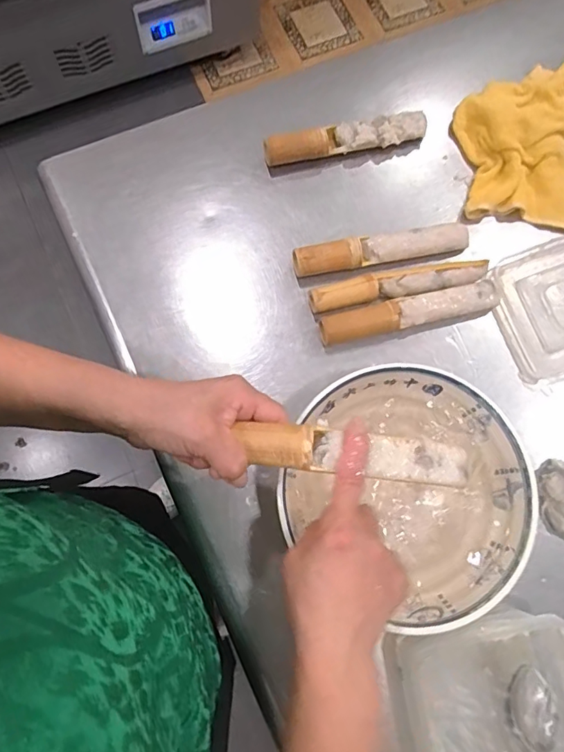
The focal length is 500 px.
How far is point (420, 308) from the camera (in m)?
0.515
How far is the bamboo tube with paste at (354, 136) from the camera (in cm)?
57.5
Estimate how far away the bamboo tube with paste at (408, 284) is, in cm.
53.8
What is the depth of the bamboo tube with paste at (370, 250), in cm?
54.4
